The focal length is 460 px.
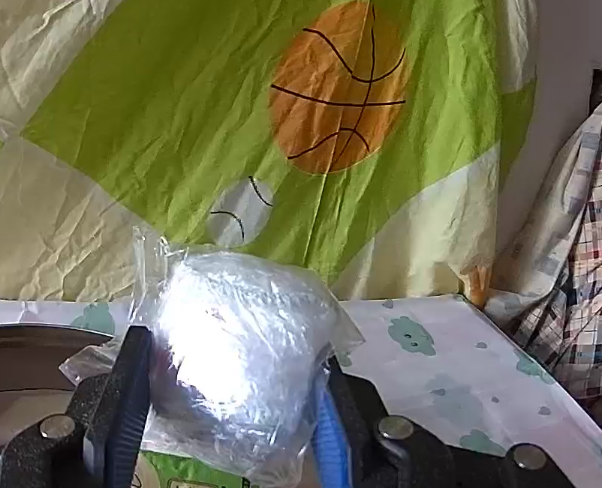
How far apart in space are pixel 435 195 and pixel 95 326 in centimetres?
35.7

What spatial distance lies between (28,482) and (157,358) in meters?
0.052

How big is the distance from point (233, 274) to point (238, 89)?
0.312 meters

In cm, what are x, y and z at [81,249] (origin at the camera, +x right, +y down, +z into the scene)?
(-21.1, 0.7, 41.1)

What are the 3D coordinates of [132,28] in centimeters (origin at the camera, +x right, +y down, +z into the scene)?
(-13.1, -17.5, 32.4)

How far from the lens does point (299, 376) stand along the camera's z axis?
101mm

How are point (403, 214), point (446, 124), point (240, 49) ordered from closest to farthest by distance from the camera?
point (240, 49) < point (446, 124) < point (403, 214)

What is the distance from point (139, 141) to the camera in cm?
38.4

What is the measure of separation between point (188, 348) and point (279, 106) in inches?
13.02

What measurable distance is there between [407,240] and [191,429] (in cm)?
41.8

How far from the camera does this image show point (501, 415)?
0.343m

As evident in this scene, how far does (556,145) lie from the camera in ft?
1.748

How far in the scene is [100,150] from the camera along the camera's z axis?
1.230 feet

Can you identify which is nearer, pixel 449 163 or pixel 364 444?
pixel 364 444

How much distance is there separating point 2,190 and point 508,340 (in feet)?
1.717

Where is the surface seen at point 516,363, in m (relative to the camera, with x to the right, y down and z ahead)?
(0.217, 0.118, 0.412)

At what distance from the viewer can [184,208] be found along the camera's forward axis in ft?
1.380

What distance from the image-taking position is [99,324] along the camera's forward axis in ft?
1.268

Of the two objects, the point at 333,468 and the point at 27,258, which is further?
the point at 27,258

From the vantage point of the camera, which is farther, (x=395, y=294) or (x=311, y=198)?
(x=395, y=294)

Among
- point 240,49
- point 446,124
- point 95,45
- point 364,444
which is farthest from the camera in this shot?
point 446,124

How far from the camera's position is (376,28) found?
391mm

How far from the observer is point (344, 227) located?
0.468 metres
